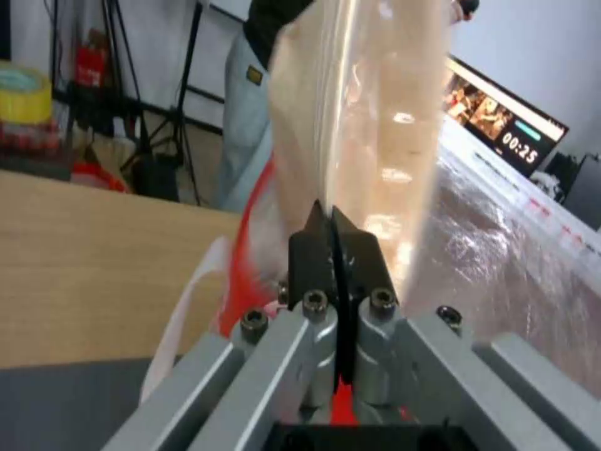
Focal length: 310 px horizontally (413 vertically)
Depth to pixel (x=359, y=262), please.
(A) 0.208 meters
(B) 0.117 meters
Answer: B
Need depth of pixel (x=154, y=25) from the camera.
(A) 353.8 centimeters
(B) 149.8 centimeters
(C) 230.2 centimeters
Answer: C
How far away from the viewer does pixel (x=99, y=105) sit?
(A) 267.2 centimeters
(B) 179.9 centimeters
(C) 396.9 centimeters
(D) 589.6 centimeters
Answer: B
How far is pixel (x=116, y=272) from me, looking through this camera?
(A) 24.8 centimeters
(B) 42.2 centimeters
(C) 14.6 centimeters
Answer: B
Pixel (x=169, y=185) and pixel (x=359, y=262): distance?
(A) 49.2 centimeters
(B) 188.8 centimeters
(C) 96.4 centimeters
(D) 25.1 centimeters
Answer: B
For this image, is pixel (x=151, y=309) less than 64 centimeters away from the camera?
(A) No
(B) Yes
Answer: B
